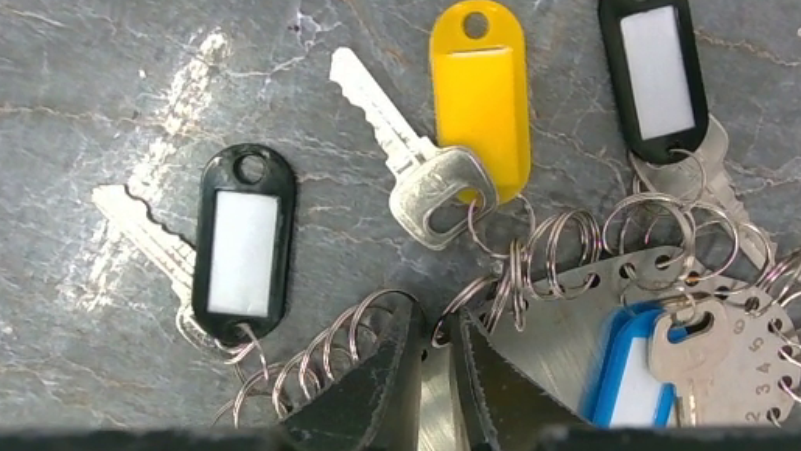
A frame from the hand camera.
Q1. Because of the black tag @ (248, 168), which side of the frame is the safe lane, right or left?
A1. Right

Q2. Horizontally in the camera view, the space between the black tag @ (248, 168) and the yellow tag @ (475, 44) lies on which side of the yellow tag @ (475, 44), left or right?
A2. Left

Q3. If someone viewed this photo upside down, would the black tag @ (248, 168) look lower than the yellow tag @ (475, 44) to them?
A3. No

Q4. With y growing downward, would a filter keeping objects whose y is smaller than the y of the yellow tag @ (475, 44) keep the black tag @ (248, 168)?
A4. No

